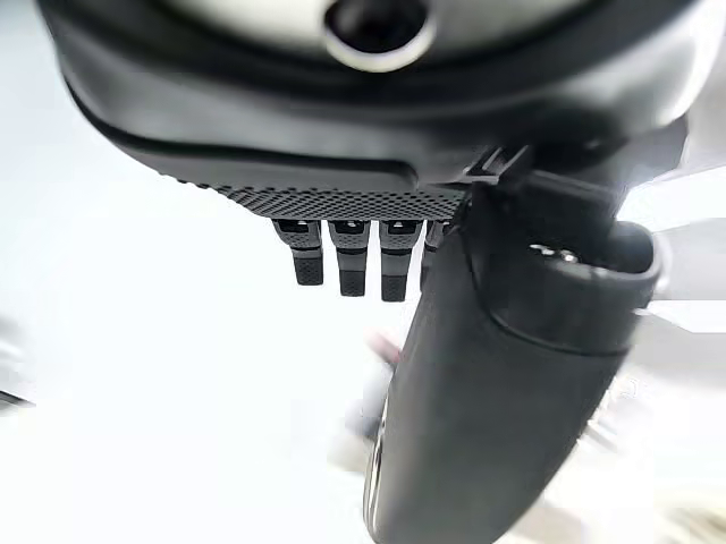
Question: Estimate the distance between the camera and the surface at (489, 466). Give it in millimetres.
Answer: 71

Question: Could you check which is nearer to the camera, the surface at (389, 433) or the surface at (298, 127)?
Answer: surface at (298, 127)

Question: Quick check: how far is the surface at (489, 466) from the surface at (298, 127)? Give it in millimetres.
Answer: 73

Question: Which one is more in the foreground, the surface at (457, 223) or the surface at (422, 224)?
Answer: surface at (457, 223)

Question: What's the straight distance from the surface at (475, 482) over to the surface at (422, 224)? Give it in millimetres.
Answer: 83

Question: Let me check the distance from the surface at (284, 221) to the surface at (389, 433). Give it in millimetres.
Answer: 77

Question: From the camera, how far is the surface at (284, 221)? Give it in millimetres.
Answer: 120

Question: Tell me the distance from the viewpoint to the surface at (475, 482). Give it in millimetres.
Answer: 75

